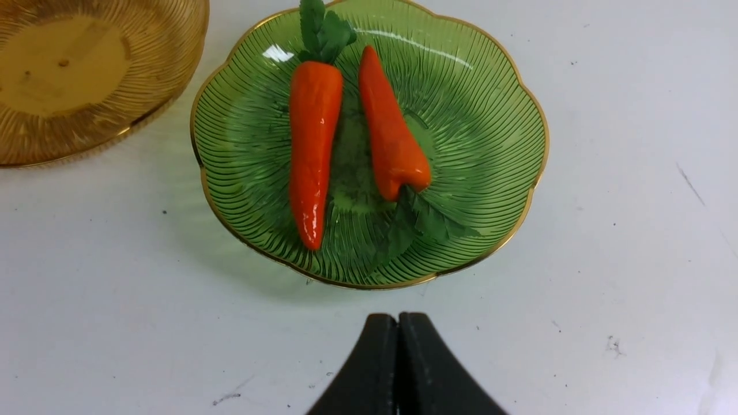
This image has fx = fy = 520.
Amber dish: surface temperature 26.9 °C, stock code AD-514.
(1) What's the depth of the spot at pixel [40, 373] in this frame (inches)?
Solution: 12.7 in.
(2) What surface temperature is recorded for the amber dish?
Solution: 26.9 °C
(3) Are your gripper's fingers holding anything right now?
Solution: No, nothing.
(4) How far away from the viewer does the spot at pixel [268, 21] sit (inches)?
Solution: 16.0 in.
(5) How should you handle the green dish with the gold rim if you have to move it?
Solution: Grip the rim gently and keep it level.
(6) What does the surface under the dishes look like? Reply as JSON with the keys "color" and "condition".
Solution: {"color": "white", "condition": "scuffed and speckled"}
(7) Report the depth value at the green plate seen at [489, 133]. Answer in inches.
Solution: 16.1 in.
